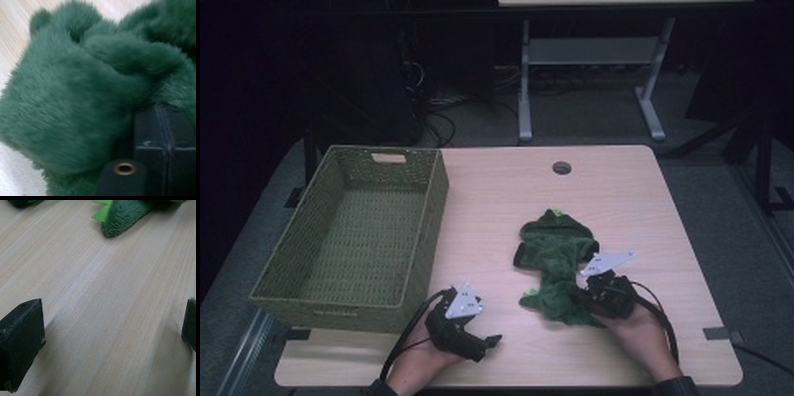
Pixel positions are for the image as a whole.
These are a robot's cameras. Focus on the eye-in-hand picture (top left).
[request] Tell me the distance between the spot at pixel (x=61, y=76) and the spot at pixel (x=195, y=106). Report lengths in centimetres. A rough figure will do. Just the number.
[reply] 4
[request] is the spot at pixel (x=20, y=114) further away than 5 centimeters from cam
Yes or no?
[reply] Yes.
[request] Could you estimate how far the spot at pixel (x=107, y=51) is from the camera? Report lengths in centimetres. A rough figure will do. Just the number.
[reply] 8
[request] If I'm looking through this camera, how far away is the spot at pixel (x=61, y=76)? Report lengths in centimetres. A rough figure will do. Just the number.
[reply] 8
[request] how far is it the spot at pixel (x=107, y=51) to the spot at pixel (x=176, y=126)
Report lengths in centimetres. A rough figure will do. Just the number.
[reply] 3
[request] Less than 10 centimeters from the camera: is that where the spot at pixel (x=167, y=159) is? Yes or no?
[reply] Yes.
[request] What is the distance between the camera and the spot at pixel (x=176, y=126)? Report lengths in centimetres. A rough figure will do. Just the number.
[reply] 8
